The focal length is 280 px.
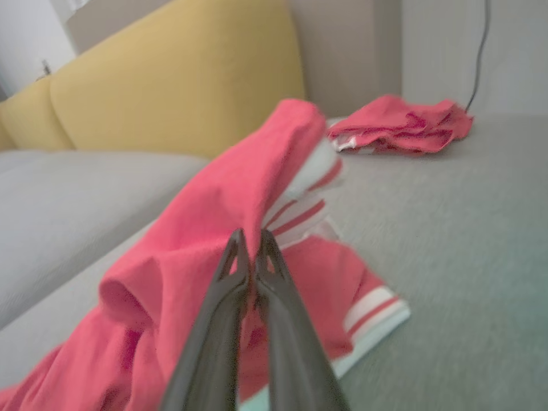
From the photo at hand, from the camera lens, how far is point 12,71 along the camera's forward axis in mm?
2454

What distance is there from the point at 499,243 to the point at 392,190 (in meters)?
0.095

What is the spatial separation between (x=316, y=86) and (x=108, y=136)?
93.3cm

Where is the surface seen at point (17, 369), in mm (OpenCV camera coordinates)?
(-180, 116, 170)

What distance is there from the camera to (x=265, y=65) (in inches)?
23.64

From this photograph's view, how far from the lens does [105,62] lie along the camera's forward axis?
90.8 cm

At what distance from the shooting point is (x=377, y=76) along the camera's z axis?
27.98 inches

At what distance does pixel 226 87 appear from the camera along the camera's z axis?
0.619m

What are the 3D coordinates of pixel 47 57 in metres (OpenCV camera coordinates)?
(-1.692, -1.112, 1.930)

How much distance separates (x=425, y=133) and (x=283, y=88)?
39.4 centimetres

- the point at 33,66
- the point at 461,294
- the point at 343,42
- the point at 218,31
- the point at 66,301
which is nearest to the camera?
the point at 461,294

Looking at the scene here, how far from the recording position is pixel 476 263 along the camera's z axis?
0.191 metres

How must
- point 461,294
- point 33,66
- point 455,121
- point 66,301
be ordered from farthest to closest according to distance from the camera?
1. point 33,66
2. point 455,121
3. point 66,301
4. point 461,294

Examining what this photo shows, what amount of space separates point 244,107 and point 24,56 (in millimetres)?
2757

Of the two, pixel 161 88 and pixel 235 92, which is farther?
pixel 161 88

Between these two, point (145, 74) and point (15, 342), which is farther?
point (145, 74)

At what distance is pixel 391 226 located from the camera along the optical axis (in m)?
0.231

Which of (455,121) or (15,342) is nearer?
(15,342)

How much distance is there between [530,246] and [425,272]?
0.267ft

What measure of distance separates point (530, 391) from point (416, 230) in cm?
11.7

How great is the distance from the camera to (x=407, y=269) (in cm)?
19.2

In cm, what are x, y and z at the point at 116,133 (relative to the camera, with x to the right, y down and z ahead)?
(-65.7, -30.4, 112.0)

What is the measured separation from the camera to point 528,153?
0.310m
